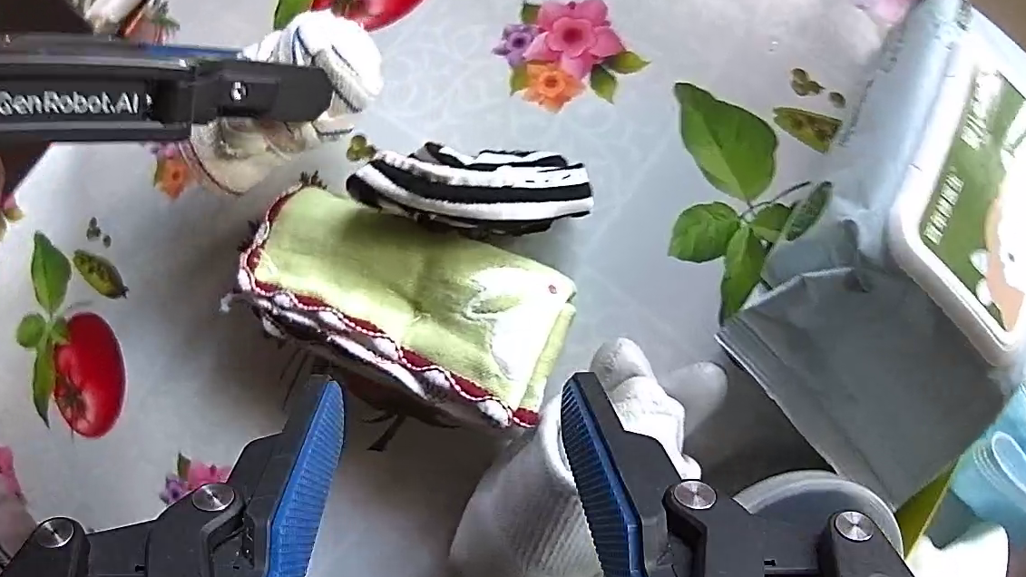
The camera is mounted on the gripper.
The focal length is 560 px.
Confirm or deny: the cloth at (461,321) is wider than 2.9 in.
No

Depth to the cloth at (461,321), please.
Around 0.166 m

